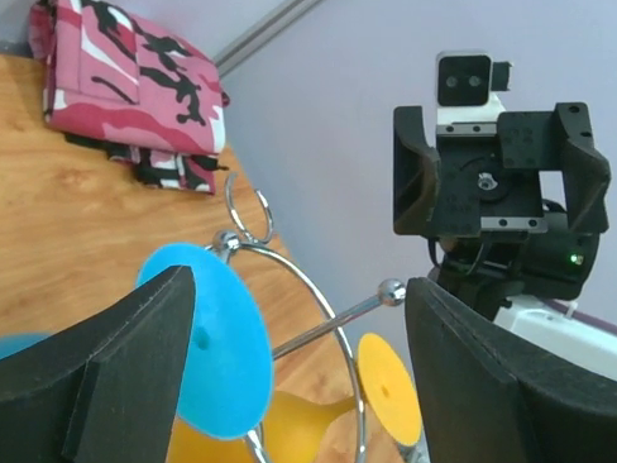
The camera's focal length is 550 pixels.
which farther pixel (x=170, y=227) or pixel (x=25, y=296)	pixel (x=170, y=227)
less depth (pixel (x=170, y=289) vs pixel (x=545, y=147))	pixel (x=170, y=289)
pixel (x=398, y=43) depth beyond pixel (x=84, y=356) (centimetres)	74.6
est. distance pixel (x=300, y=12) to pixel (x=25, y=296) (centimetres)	62.3
